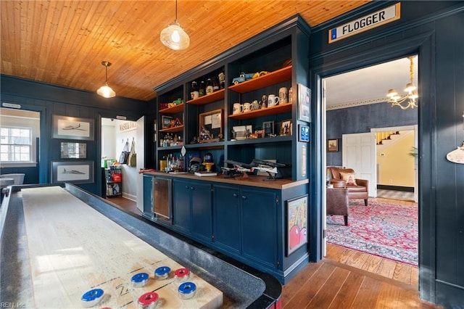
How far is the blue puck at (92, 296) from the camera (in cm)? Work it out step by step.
Opposite edges: (81, 297), (103, 297)
Real span ≈ 5.8 cm
Span in the image = 103 - 81 = 22 px
Focal length ≈ 210 px
Depth = focal length · real span / span in the image = 210 · 5.8 / 22 = 55.4 cm
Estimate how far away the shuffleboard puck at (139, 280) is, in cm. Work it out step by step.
Opposite edges: (130, 279), (149, 279)
Real span ≈ 5.5 cm
Span in the image = 149 - 130 = 19 px
Depth = focal length · real span / span in the image = 210 · 5.5 / 19 = 60.8 cm
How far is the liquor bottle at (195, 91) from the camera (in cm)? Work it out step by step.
Opposite edges: (193, 81), (195, 99)
Real span ≈ 31.7 cm
Span in the image = √((195 - 193)² + (99 - 81)²) = 18 px
Depth = focal length · real span / span in the image = 210 · 31.7 / 18 = 369.8 cm
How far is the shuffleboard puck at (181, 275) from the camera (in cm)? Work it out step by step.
Opposite edges: (173, 273), (190, 273)
Real span ≈ 5.3 cm
Span in the image = 190 - 173 = 17 px
Depth = focal length · real span / span in the image = 210 · 5.3 / 17 = 65.5 cm
